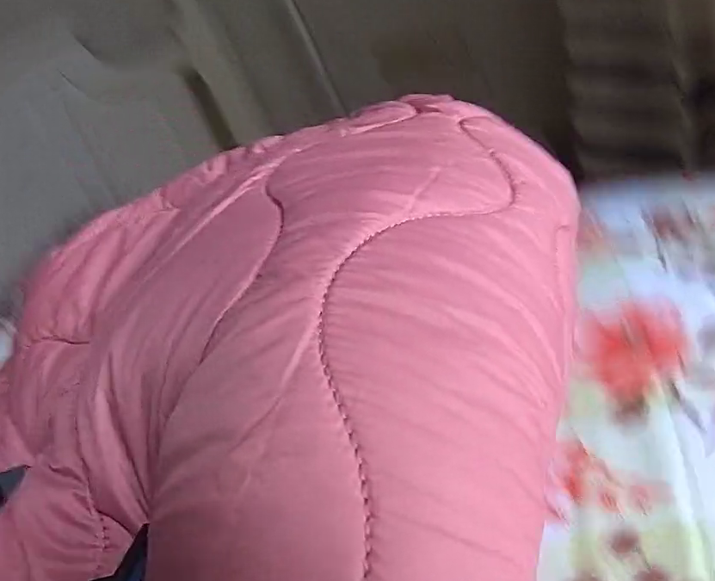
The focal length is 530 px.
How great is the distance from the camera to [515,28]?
1017 mm

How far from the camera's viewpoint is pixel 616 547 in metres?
0.163

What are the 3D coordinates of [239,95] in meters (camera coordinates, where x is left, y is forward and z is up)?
(0.258, 1.159, 0.461)

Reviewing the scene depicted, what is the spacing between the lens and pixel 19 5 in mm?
1067

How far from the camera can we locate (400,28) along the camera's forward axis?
1063 mm

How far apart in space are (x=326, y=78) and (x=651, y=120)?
2.283ft

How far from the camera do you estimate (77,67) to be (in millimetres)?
1151

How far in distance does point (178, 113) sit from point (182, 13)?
0.837ft

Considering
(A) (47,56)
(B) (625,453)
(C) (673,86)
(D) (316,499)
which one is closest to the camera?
(D) (316,499)

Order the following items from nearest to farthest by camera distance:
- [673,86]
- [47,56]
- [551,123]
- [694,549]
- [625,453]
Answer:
[694,549]
[625,453]
[673,86]
[551,123]
[47,56]

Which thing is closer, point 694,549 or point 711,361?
point 694,549

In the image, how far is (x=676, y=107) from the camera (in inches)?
26.94

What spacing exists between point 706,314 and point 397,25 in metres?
1.009

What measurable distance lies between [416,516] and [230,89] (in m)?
1.232

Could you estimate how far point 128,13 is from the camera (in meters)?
1.079

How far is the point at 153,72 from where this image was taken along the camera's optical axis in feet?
3.761

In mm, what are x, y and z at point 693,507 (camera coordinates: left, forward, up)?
(-133, 163, -74)

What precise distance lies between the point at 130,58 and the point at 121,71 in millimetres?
43

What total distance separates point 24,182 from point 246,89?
754mm

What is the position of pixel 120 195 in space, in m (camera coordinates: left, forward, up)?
(0.533, 1.127, 0.238)

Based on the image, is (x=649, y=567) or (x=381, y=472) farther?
(x=649, y=567)

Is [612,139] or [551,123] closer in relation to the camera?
[612,139]

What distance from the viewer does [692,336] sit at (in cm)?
23.6
